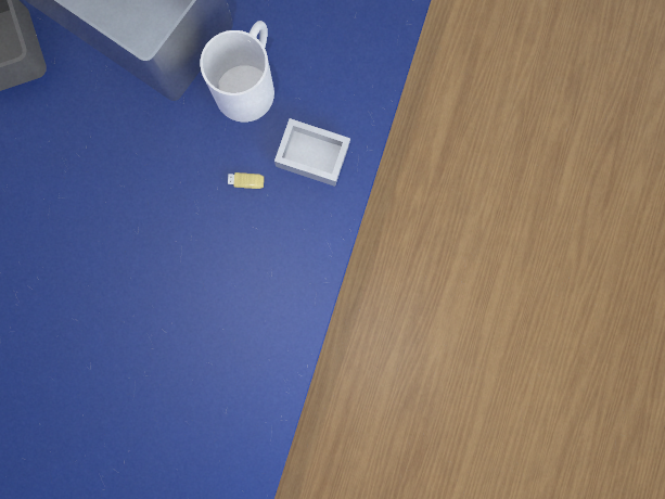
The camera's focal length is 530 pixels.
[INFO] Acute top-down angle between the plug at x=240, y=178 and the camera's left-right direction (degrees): 4
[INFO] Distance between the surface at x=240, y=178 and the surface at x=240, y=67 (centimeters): 16
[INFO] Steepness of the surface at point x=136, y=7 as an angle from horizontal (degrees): 0
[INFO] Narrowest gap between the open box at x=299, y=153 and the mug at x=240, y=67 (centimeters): 4
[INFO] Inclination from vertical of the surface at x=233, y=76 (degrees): 89
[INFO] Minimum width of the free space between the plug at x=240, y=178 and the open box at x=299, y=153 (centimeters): 2
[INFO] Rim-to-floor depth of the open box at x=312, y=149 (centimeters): 2
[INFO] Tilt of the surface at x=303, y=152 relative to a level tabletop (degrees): 0
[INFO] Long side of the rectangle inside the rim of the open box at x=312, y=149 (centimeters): 7
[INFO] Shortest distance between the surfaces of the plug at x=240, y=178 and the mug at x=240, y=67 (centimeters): 7
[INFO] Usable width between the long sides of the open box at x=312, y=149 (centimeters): 5
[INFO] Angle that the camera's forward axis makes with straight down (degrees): 6
